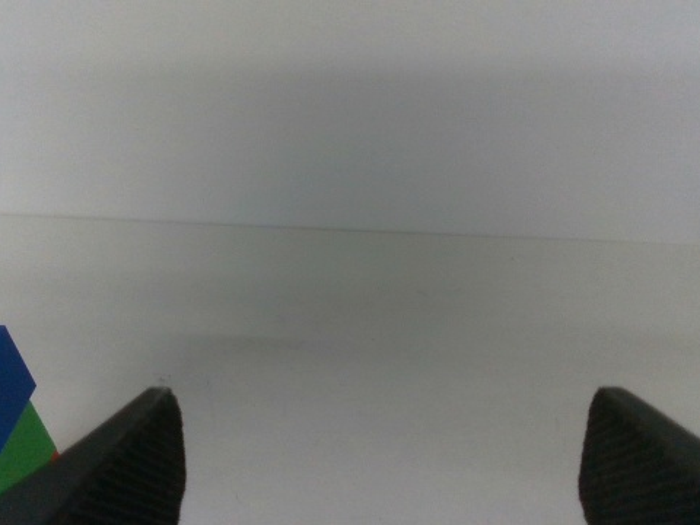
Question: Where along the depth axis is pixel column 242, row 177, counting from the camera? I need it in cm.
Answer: 66.7 centimeters.

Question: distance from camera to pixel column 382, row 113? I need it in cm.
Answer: 60.1 centimeters.

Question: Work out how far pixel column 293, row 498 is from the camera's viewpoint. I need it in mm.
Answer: 442 millimeters.

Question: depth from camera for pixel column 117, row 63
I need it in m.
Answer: 0.609 meters.

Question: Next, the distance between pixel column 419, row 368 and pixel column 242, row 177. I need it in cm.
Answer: 27.4 centimeters.

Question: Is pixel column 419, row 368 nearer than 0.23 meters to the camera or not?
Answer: No.

